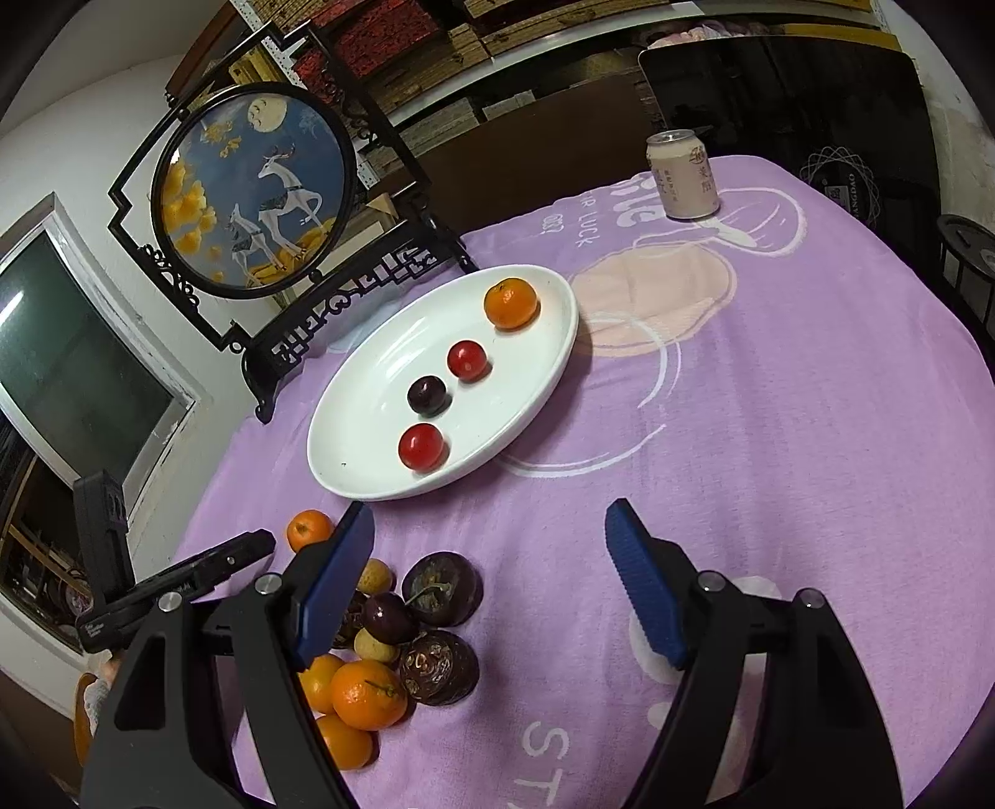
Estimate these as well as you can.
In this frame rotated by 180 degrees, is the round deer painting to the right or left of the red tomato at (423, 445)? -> right
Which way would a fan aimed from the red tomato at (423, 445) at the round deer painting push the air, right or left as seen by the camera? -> left
